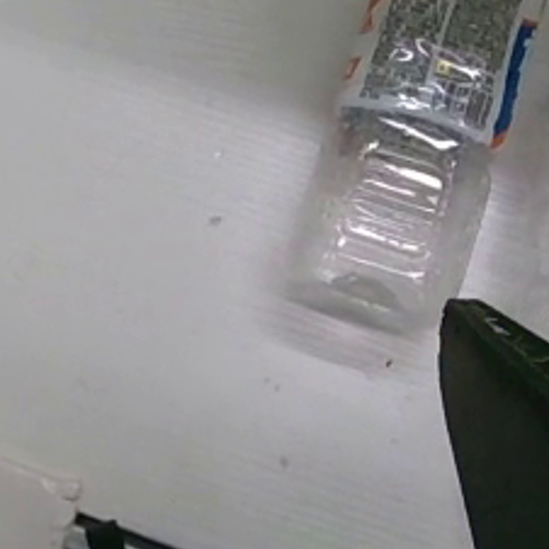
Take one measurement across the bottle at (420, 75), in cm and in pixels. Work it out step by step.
Real span ≈ 6.1 cm
Edge pixels: (352, 56), (513, 103)
Span in pixels = √((513 - 352)² + (103 - 56)²) = 168 px
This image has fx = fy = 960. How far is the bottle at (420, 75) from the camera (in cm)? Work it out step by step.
Distance = focal length · real span / span in pixels = 960 · 6.1 / 168 = 34.9 cm
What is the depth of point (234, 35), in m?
0.423
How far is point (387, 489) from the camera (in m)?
0.382
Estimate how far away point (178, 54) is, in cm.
42.4
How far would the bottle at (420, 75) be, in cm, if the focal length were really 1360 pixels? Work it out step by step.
Distance = focal length · real span / span in pixels = 1360 · 6.1 / 168 = 49.4 cm
